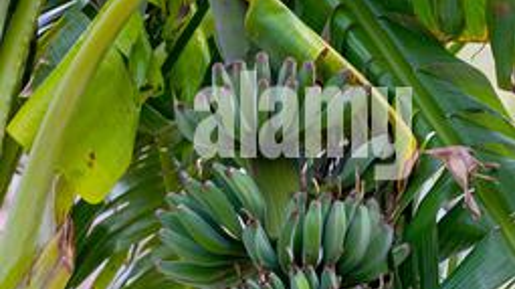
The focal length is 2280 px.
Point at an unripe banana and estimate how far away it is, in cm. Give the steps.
Location: (312, 233)
Edges: (312, 265), (316, 199)
Size in pixels = √((316 - 312)² + (265 - 199)²) = 66 px
True size ≈ 10.7 cm
Depth = focal length × true size / size in pixels = 2280 × 10.7 / 66 = 369.6 cm
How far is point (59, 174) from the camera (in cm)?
446.9
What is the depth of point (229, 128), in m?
3.80
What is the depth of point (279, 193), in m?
3.82
